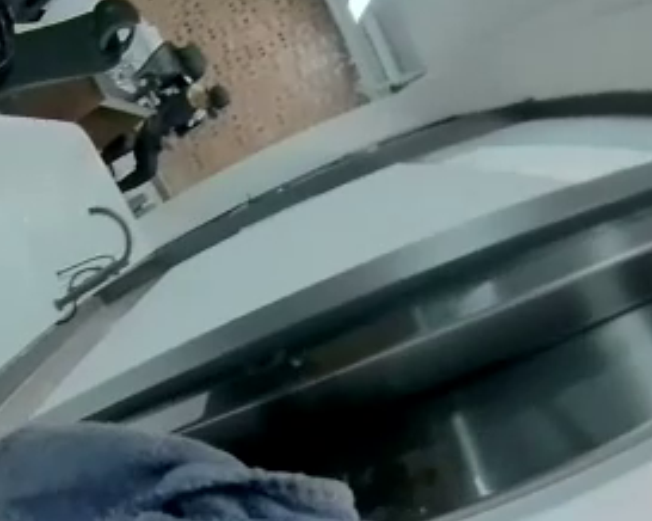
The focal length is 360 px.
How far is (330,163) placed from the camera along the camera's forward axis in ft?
9.025

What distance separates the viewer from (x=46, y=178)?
136.6 centimetres

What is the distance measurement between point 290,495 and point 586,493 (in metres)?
0.136

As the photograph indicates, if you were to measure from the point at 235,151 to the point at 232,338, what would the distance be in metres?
3.948

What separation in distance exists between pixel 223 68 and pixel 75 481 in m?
4.330

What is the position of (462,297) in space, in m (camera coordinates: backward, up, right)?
(-0.208, -0.019, 0.079)

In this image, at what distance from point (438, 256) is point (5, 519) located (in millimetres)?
252

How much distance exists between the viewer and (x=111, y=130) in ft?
7.105

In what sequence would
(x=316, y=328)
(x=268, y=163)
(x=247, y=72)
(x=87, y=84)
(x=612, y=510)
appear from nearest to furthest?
(x=612, y=510)
(x=316, y=328)
(x=87, y=84)
(x=268, y=163)
(x=247, y=72)

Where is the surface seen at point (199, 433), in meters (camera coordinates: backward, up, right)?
(-0.184, -0.098, -0.074)

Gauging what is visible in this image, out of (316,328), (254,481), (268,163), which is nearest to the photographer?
(254,481)

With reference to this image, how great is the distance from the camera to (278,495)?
6.8 centimetres

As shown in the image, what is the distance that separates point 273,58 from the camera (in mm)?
3780

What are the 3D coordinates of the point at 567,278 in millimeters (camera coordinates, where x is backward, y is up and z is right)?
(-192, -3, 137)

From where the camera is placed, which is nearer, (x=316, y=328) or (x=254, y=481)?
(x=254, y=481)

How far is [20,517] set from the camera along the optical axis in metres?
0.055

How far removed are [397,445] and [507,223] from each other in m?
0.175

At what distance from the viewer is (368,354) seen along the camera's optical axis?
0.631ft

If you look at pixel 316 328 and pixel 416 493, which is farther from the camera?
pixel 316 328

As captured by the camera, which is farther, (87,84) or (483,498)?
(87,84)

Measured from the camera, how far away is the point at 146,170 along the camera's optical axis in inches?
105.01

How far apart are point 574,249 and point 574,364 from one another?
0.081 meters

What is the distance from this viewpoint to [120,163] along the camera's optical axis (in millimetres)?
2667
